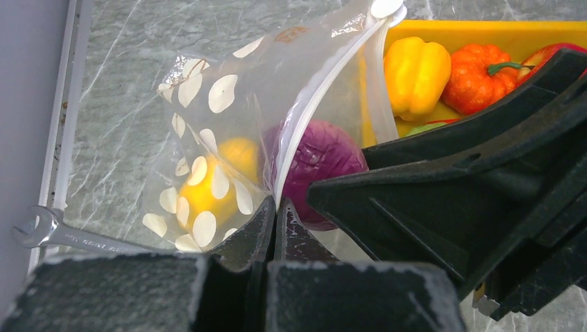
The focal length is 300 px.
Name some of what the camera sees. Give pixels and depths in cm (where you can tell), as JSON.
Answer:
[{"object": "small wrench", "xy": [48, 232], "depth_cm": 33.8}, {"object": "yellow pepper", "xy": [417, 72], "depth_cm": 31.6}, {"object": "clear dotted zip-top bag", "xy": [208, 124]}]

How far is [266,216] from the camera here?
11.2 cm

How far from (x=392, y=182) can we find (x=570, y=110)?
0.202 feet

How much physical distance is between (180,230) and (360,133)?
0.737 feet

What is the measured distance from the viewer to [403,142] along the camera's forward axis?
0.560 feet

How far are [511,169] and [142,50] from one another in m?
0.436

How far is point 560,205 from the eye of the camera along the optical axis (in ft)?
0.276

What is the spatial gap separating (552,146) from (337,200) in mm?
83

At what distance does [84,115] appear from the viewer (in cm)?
37.5

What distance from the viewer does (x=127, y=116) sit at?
0.375 m

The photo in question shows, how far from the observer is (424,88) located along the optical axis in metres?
0.317

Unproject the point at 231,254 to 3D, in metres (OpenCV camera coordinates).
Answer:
(-0.016, 0.023, 0.078)

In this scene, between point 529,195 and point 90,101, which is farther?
point 90,101

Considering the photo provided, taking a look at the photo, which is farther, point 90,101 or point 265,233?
point 90,101

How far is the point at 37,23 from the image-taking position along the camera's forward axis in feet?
1.304

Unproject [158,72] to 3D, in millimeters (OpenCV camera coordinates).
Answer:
(-176, -125, 389)

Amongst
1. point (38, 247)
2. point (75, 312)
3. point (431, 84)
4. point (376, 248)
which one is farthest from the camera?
point (38, 247)

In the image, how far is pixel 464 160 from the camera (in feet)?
0.341
